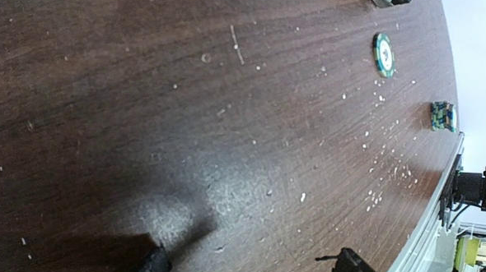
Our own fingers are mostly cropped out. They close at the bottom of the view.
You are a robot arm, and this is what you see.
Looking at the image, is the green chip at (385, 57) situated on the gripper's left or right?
right
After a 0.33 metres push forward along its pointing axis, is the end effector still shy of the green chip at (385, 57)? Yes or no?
no
